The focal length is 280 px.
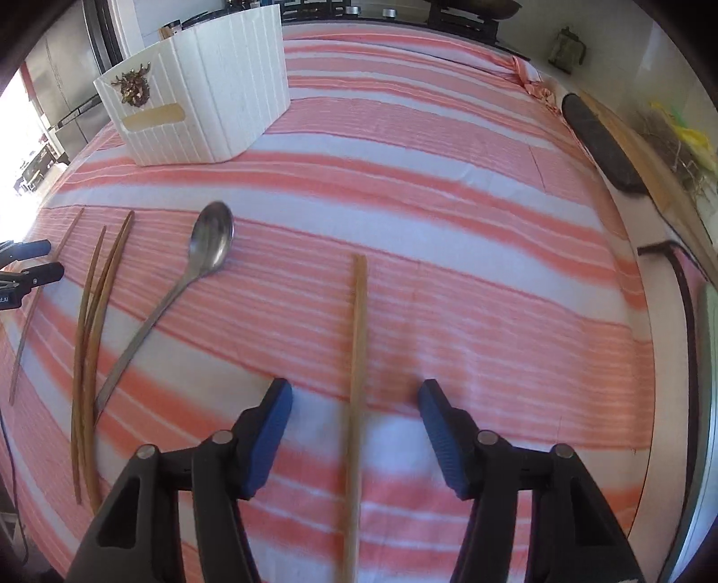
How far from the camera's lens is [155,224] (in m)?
0.158

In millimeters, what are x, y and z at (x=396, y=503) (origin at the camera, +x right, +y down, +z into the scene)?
(18, 86, 99)

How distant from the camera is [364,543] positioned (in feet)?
0.297

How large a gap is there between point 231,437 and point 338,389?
5.7 centimetres

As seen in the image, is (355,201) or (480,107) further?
(480,107)

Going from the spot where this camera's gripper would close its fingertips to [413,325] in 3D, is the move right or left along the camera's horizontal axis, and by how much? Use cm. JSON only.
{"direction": "right", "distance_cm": 2.8}

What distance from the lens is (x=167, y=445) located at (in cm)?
10.4

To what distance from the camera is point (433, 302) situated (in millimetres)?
137

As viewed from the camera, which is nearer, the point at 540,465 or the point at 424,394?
the point at 540,465

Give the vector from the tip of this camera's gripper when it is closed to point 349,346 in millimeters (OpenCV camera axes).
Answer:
(-3, -19, -1)

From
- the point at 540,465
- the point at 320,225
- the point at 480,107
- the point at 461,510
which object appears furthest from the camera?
the point at 480,107

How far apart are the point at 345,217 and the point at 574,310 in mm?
157

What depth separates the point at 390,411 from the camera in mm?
116

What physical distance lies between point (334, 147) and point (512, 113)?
253mm

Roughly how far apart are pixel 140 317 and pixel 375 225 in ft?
0.505

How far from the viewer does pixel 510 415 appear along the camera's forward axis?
4.45 inches

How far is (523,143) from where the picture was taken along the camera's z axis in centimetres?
20.3

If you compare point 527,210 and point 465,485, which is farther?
point 527,210

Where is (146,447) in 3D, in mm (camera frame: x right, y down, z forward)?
(-65, 43, 60)

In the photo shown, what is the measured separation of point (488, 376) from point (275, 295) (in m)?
0.115

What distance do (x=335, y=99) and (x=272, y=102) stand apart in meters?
0.071

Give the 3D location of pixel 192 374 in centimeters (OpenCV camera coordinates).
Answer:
(-8.2, 3.3, 12.0)

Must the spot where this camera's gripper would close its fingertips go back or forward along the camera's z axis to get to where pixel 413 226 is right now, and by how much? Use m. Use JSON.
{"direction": "forward", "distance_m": 0.026}

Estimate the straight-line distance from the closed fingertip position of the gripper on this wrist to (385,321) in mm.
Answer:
34

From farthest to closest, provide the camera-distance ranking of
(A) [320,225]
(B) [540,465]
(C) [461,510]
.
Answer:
(A) [320,225], (C) [461,510], (B) [540,465]

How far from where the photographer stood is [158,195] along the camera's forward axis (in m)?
0.171

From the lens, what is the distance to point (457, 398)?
0.386ft
